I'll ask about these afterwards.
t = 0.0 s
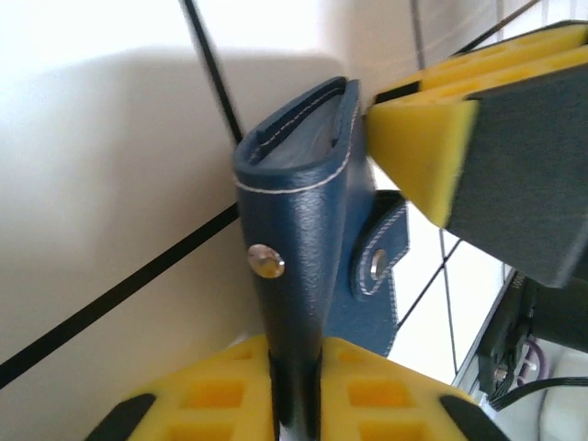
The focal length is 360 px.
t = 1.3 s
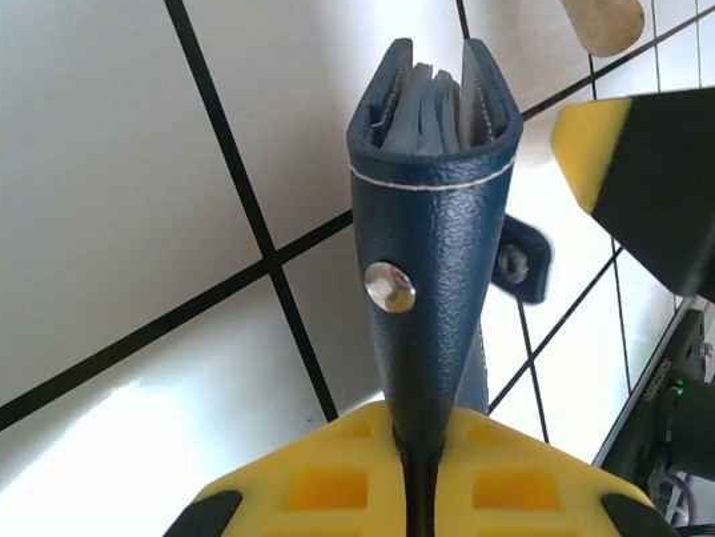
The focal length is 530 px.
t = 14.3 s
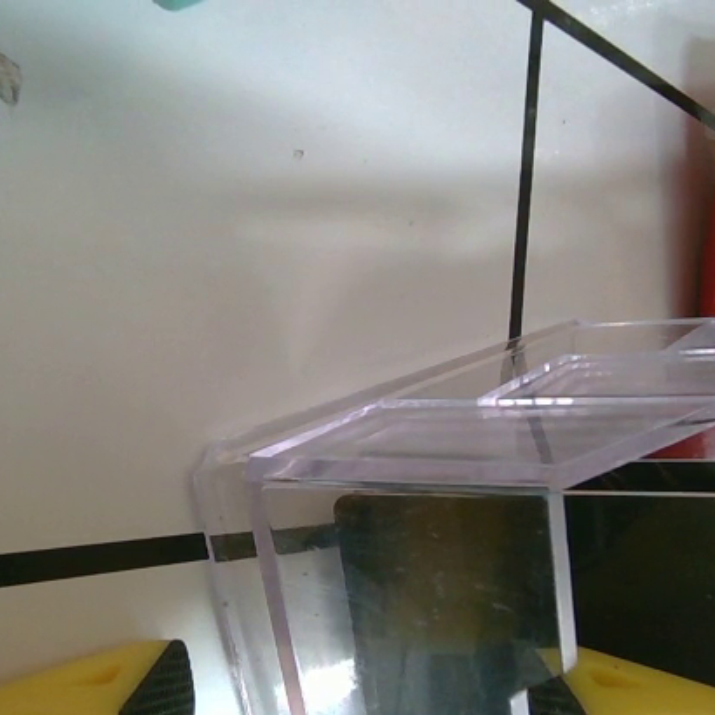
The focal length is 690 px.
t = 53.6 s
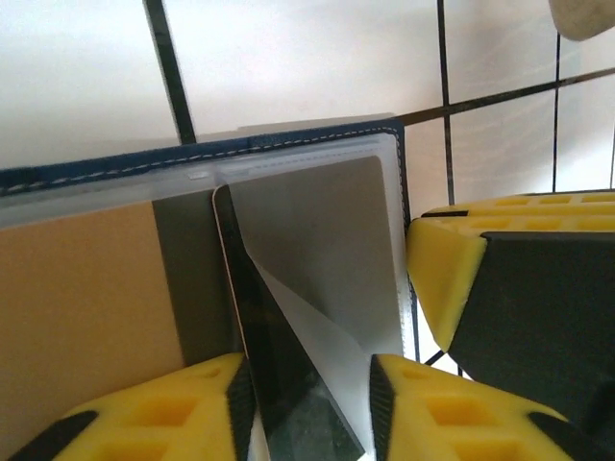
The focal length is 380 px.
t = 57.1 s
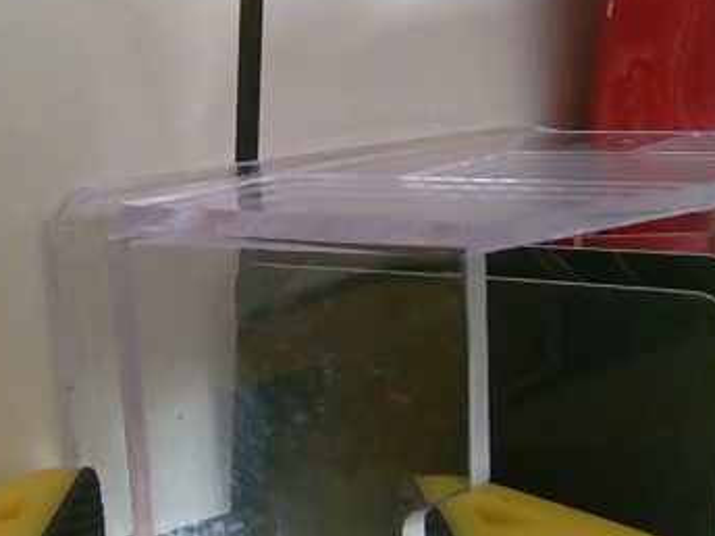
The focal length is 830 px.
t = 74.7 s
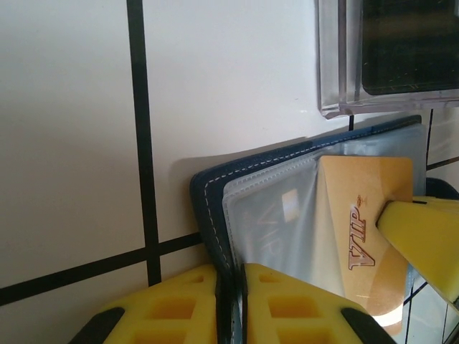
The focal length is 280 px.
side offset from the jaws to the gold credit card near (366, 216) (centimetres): 6.2 to the right
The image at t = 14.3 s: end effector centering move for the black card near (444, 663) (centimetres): 1.1 to the right, 0.6 up
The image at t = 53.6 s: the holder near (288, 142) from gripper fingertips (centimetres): 5.8
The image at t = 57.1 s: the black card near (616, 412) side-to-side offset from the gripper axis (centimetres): 3.6 to the right
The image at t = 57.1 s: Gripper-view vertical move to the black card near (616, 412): up
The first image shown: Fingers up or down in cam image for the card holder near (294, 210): up
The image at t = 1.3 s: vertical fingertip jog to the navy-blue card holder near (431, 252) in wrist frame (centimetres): 4.6 up
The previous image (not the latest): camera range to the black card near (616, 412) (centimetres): 8.1
